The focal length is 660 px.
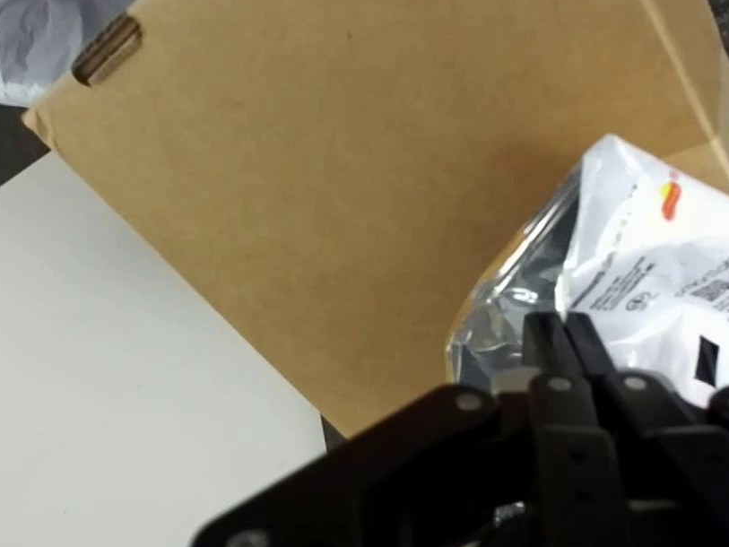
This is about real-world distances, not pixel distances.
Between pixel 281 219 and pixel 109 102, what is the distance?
0.232ft

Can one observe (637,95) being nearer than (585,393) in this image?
No

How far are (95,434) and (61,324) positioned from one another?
6.62 inches

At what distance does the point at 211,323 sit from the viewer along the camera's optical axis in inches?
27.49

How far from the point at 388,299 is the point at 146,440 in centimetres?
41.4

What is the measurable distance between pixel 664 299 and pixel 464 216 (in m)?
0.078

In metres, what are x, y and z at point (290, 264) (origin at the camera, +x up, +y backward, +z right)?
(0.004, -0.266, -0.028)

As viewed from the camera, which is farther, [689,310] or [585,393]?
[689,310]

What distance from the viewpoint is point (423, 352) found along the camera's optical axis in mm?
271

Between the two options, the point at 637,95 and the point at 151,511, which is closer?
the point at 637,95

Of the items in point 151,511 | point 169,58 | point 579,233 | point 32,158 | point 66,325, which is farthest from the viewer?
point 32,158

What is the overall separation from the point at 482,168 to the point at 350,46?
0.177ft

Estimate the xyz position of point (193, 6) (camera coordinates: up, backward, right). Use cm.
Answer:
(8.1, -21.0, -5.1)

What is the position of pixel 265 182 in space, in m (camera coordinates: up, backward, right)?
(0.033, -0.244, -0.035)

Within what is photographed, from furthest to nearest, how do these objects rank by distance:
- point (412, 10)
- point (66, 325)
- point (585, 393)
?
point (66, 325) > point (412, 10) > point (585, 393)

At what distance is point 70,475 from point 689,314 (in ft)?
1.819

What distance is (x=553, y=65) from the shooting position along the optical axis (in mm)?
177

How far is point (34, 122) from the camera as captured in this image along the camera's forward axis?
26.5 cm

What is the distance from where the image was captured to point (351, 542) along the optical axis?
87 millimetres

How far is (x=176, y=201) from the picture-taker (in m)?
0.266

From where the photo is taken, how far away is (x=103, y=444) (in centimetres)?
59.9

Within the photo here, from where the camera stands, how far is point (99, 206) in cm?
89.8

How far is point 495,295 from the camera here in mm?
171
